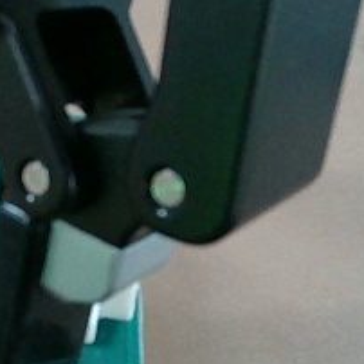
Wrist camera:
Operator: Need depth of the spot at pixel [215, 192] from the camera. Use inches. Digits only.
Robot: 3.6
Operator: Give an estimate of the distance between the spot at pixel [337, 343] and the spot at pixel [141, 363]. Use inches. Digits only.
Robot: 3.0
Operator: Farther one, the spot at pixel [337, 343] or the spot at pixel [134, 222]?
Robot: spot at pixel [337, 343]
